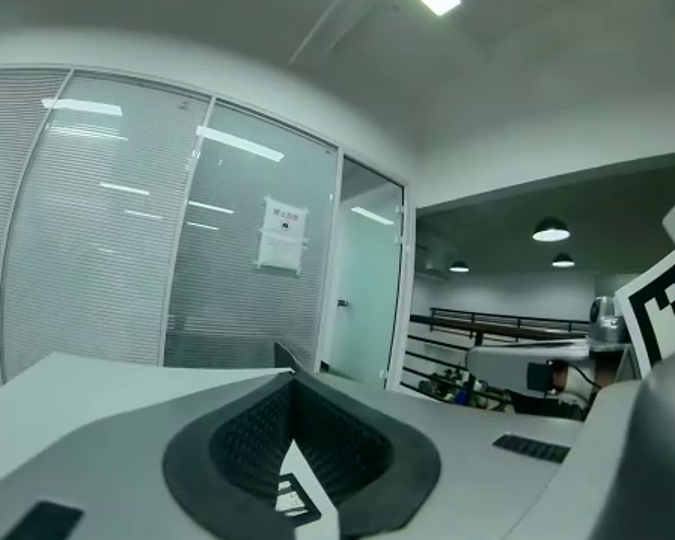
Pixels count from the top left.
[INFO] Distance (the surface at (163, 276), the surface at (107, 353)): 53.2 cm
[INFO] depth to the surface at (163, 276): 99.2 cm
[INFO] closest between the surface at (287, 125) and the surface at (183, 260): the surface at (183, 260)
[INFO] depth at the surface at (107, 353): 77.5 cm
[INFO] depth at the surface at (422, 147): 246.6 cm
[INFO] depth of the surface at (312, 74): 166.2 cm
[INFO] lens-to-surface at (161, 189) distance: 97.6 cm
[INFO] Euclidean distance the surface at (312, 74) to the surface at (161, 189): 166.7 cm
